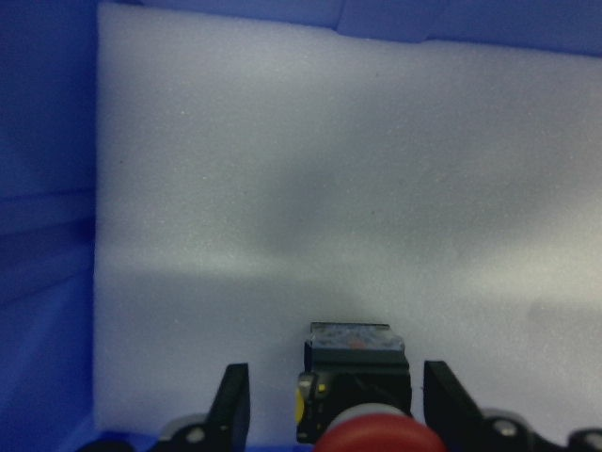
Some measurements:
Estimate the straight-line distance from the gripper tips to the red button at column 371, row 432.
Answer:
It measures 1.7in.
